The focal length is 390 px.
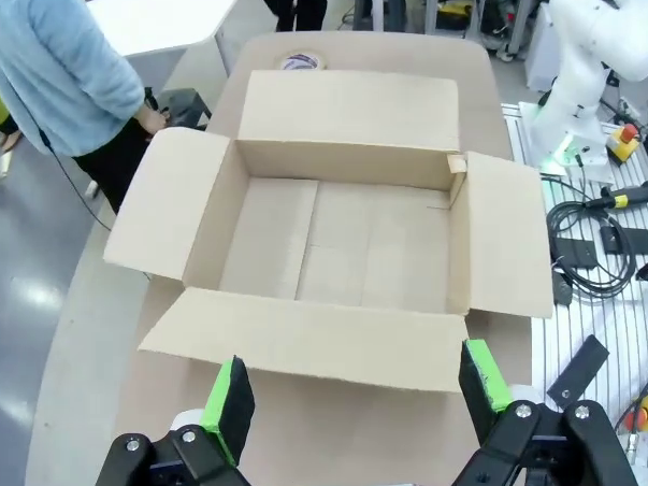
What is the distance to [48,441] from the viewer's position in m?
1.237

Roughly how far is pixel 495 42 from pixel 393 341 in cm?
233.2

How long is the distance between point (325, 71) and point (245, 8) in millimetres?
2683

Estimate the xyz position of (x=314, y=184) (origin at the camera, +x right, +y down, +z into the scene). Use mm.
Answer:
(-16, -98, 650)

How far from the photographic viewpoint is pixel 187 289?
46.6 centimetres

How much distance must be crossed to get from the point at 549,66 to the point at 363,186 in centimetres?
188.9

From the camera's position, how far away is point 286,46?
85.4 cm

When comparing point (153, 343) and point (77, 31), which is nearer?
point (153, 343)

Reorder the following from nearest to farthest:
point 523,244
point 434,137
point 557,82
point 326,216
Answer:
point 523,244 → point 434,137 → point 326,216 → point 557,82

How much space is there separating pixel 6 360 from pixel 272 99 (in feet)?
6.273

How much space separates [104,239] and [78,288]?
275 mm

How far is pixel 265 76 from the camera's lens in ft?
1.957

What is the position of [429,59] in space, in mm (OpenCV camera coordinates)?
(237, -414, 792)

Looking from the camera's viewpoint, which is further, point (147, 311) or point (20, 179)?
point (20, 179)

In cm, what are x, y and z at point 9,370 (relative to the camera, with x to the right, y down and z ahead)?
(-156.6, 62.6, 140.4)

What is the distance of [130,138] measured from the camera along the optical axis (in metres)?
1.030

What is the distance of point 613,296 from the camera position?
630 millimetres

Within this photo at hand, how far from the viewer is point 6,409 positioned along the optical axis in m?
1.310

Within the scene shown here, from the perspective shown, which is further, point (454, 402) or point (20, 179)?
point (20, 179)

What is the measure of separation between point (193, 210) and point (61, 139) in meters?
0.665

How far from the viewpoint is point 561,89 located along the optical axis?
2.249 ft

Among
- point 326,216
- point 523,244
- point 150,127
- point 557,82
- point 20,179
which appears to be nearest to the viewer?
point 523,244

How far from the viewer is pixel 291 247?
1.960ft
